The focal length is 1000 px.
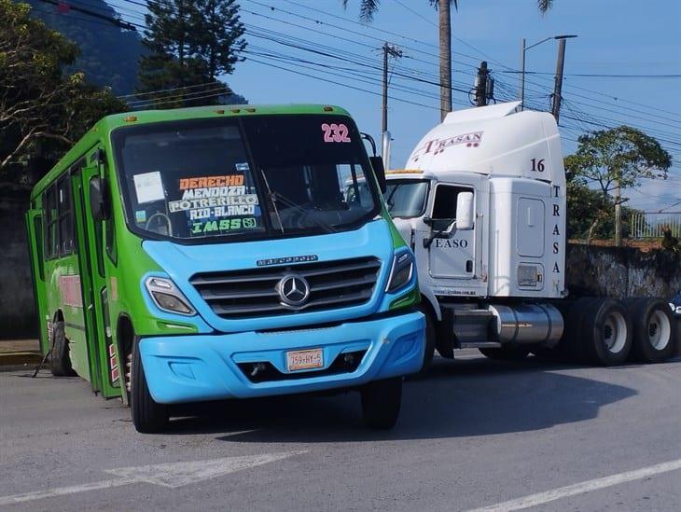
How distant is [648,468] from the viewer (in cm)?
743

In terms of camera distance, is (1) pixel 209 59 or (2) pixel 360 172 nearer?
(2) pixel 360 172

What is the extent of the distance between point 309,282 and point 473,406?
3.29 m

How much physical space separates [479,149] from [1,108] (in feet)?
28.6

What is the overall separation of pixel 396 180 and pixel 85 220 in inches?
184

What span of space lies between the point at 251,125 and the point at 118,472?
3.20m

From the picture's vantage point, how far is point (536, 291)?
46.1 ft

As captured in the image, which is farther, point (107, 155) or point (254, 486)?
point (107, 155)

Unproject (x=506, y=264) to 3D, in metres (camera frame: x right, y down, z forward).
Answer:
(2.25, 0.11, 13.56)

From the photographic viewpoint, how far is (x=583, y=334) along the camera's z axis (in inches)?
567

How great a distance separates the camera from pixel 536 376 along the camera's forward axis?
1319 centimetres

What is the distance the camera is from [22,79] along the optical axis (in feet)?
57.6

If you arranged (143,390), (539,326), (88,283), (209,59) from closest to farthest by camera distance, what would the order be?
1. (143,390)
2. (88,283)
3. (539,326)
4. (209,59)

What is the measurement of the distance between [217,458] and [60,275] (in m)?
5.33

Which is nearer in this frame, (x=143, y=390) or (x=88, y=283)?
(x=143, y=390)

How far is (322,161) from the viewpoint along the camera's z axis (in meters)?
8.73

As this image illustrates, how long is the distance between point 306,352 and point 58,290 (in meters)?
5.77

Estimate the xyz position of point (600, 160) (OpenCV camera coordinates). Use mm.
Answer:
(10200, -3736, 39188)

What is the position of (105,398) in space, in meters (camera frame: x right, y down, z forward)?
(-2.49, 1.52, 10.61)

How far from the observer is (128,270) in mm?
8008

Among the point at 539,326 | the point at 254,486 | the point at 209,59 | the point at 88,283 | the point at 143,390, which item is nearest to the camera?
the point at 254,486

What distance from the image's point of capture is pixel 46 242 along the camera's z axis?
44.0 ft

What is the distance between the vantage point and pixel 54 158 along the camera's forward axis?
19953mm
